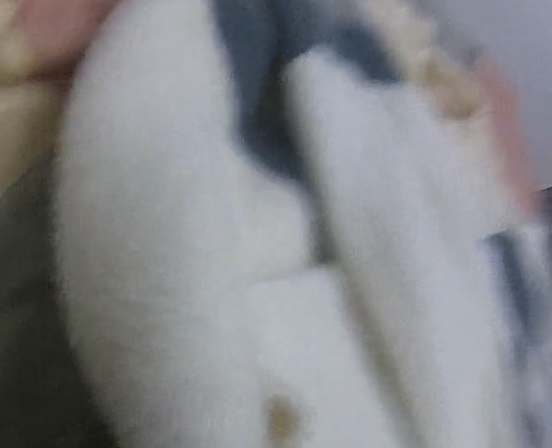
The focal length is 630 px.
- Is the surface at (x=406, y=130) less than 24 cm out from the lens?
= no
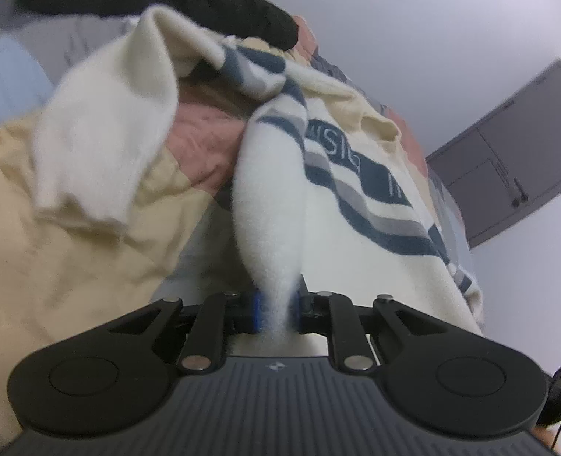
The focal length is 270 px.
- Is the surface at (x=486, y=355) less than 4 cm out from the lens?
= no
